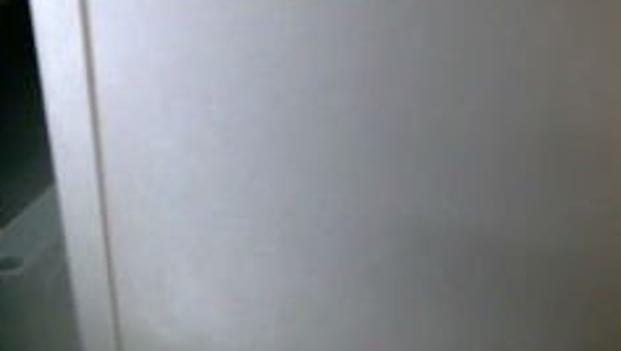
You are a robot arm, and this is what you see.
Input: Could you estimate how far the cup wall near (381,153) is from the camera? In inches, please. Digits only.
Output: 1.9
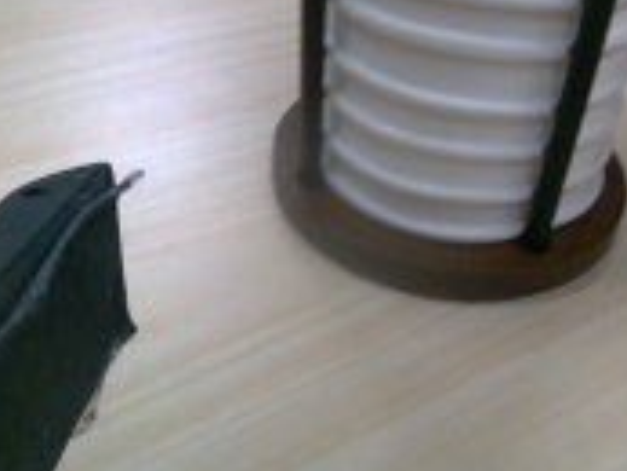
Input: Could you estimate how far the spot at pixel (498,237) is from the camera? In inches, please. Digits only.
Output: 8.1
